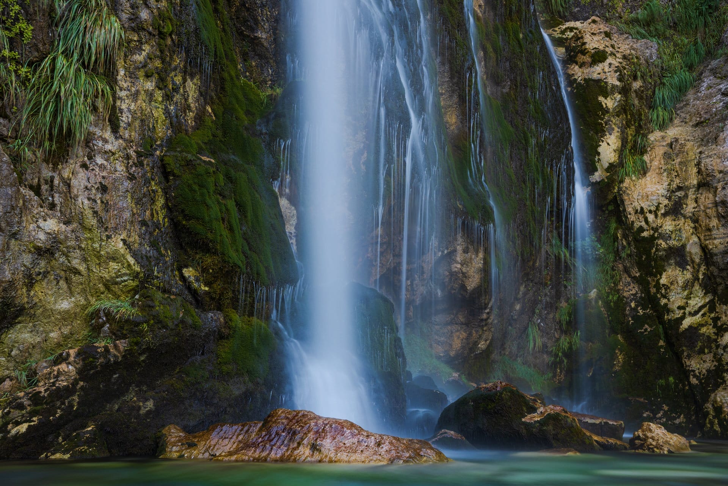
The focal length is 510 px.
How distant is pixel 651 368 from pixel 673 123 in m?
6.94

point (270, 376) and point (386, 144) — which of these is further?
point (386, 144)

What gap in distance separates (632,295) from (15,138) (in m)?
13.7

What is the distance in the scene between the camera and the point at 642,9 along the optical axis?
1805cm

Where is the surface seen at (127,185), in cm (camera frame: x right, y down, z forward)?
(-315, -77, 682)

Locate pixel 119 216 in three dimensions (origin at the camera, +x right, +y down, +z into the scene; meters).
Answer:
(-3.18, -0.34, 6.65)

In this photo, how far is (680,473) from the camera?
19.2 ft

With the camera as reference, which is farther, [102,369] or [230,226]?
[230,226]

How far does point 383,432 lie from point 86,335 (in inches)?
196

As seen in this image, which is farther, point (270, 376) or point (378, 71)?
point (378, 71)

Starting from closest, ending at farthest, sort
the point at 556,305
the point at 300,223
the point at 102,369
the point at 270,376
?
1. the point at 102,369
2. the point at 270,376
3. the point at 300,223
4. the point at 556,305

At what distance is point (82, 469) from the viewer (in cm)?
490

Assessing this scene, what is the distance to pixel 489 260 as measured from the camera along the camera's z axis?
13.0 m

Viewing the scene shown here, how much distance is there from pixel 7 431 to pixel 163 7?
20.6 ft

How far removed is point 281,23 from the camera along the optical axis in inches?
490

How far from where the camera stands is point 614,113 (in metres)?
14.9

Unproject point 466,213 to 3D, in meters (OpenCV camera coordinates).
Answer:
(2.51, -0.73, 12.54)

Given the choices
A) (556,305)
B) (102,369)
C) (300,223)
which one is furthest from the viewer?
(556,305)

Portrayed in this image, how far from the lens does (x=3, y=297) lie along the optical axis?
5625 mm

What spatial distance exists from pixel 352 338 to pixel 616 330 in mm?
7883

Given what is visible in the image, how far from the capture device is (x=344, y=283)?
11.3 metres

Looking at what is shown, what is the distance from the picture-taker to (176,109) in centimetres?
812

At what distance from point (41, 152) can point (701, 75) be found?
17178mm
